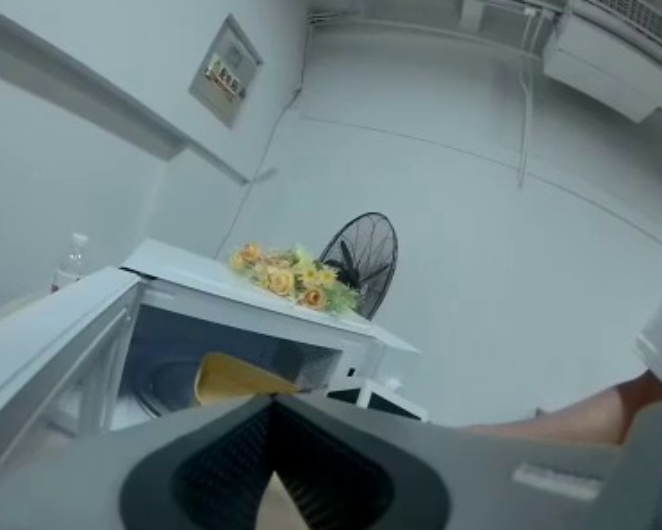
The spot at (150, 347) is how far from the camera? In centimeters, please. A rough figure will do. 43 centimeters
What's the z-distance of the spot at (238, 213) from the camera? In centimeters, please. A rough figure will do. 190 centimeters
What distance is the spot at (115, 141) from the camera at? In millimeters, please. 932 millimeters
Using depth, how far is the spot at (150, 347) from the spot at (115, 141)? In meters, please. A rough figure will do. 1.11 meters
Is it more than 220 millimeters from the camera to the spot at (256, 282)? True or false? True
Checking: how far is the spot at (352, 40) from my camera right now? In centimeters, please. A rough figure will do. 190 centimeters
